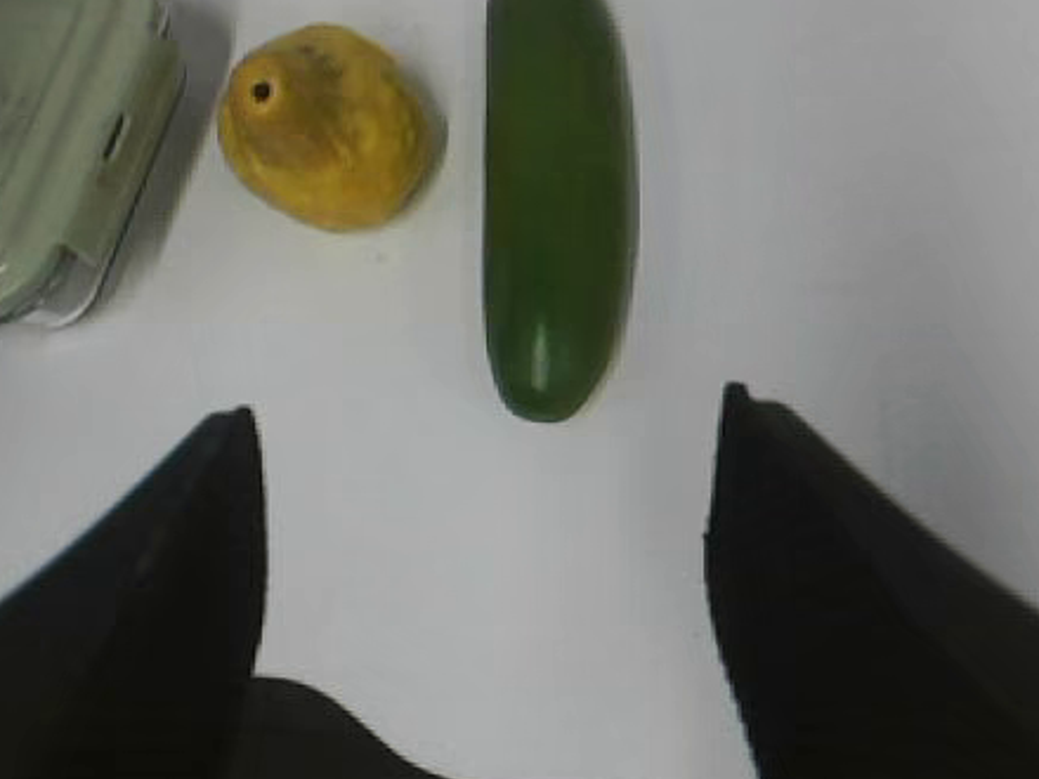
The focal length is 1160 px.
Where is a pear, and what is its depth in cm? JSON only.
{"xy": [329, 126], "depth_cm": 36.9}
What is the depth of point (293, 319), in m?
0.412
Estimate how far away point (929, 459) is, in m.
0.348
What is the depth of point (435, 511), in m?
0.373
